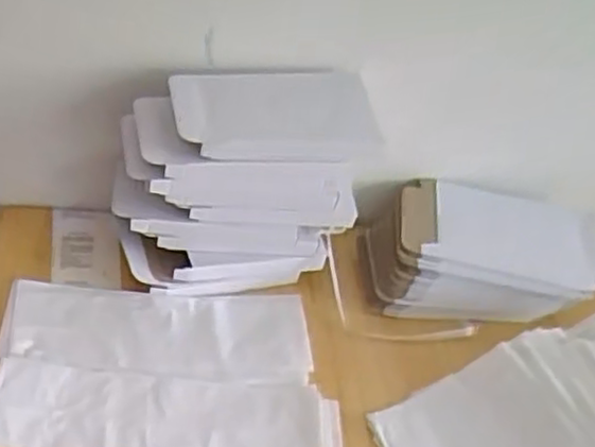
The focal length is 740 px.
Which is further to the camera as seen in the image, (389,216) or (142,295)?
(389,216)

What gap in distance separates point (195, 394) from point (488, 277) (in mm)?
272

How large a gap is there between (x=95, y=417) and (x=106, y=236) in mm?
194

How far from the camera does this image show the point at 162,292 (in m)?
0.62

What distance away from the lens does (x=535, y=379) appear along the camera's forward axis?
0.59m

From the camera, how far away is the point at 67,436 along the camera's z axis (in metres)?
0.51

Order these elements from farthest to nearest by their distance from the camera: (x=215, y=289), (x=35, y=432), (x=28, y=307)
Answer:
1. (x=215, y=289)
2. (x=28, y=307)
3. (x=35, y=432)

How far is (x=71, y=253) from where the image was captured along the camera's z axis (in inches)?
25.17

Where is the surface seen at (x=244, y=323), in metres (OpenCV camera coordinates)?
(-0.045, 0.084, 0.621)

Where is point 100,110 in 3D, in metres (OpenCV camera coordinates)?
(-0.169, -0.096, 0.632)

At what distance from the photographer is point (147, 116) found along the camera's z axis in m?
0.57

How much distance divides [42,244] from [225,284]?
0.17m

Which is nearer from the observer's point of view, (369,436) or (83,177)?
(369,436)

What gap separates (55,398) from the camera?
1.728ft

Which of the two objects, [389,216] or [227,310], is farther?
[389,216]

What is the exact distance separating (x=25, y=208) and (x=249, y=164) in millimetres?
232

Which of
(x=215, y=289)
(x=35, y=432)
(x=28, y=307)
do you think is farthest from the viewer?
(x=215, y=289)

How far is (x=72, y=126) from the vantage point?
0.64 m

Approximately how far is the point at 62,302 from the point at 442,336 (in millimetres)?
326

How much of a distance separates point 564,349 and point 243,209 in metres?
0.27

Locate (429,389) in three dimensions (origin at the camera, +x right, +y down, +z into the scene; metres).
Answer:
(0.102, 0.132, 0.605)

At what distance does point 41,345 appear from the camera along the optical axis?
1.824ft

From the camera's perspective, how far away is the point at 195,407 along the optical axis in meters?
0.55
